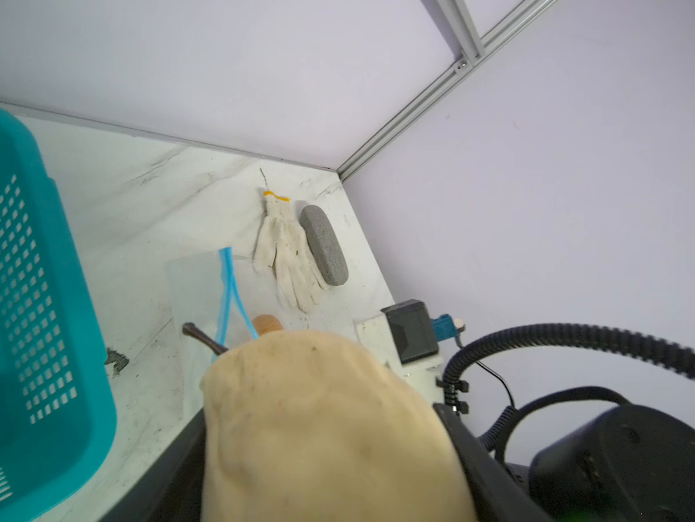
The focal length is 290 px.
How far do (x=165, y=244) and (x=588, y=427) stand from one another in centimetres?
41.8

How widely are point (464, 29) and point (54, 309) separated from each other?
2.214 ft

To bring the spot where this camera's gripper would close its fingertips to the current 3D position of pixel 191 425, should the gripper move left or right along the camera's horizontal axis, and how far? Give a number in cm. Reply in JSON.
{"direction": "left", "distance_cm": 3.6}

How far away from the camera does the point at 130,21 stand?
0.297 meters

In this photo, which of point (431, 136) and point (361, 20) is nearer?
point (361, 20)

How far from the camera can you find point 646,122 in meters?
0.534

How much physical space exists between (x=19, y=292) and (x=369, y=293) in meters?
0.552

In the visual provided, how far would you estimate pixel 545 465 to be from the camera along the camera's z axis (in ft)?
0.530

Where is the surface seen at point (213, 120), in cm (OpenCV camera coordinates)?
(-22.4, -21.7, 46.9)

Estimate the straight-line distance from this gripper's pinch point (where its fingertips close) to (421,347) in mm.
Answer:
99

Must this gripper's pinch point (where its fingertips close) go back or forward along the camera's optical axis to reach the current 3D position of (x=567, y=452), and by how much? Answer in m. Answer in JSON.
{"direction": "forward", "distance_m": 0.055}

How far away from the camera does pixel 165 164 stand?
1.333ft

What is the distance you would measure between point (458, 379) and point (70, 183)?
0.425m

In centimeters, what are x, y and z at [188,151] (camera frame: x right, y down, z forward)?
(-25.4, -16.2, 44.7)

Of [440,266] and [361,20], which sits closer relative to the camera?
[361,20]

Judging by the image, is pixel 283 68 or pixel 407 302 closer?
pixel 407 302

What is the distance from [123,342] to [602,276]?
76.9cm

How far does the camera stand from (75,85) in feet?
1.053

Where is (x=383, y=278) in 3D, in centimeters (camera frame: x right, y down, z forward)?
(8.8, 4.1, 74.8)

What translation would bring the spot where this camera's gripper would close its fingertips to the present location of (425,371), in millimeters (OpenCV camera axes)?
(55, 14, 92)

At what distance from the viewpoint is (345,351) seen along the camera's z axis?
0.267 ft

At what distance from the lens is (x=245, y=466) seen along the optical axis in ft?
0.200

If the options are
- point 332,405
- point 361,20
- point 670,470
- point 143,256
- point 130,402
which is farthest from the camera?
point 361,20

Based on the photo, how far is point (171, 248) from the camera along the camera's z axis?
36.5cm

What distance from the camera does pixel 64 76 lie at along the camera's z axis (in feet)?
1.009

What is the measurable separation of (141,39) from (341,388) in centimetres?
43.1

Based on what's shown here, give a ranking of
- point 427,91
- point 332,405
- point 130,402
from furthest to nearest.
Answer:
1. point 427,91
2. point 130,402
3. point 332,405
